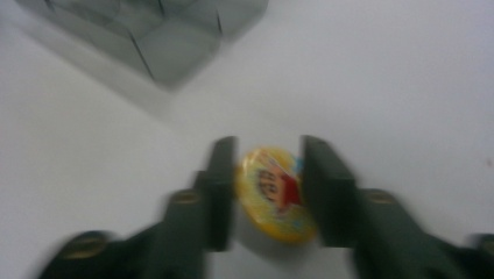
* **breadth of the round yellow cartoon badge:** 0.9 inches
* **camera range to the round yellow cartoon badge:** 3.8 inches
